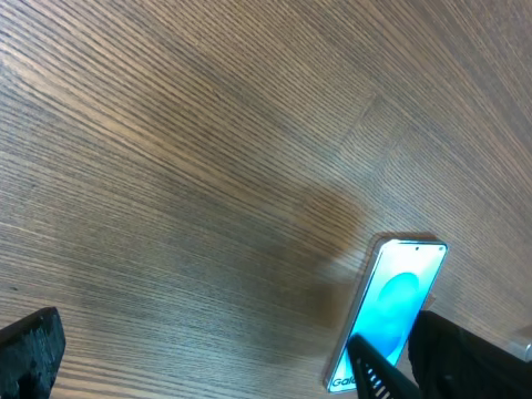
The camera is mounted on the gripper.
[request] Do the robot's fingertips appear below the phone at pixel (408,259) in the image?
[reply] Yes.
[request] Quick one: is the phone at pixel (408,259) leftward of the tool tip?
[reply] No.
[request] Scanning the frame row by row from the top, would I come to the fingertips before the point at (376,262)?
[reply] No.
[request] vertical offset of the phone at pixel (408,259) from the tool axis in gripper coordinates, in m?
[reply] Down 0.089m.
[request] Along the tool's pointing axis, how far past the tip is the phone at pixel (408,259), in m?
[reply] 0.156m.
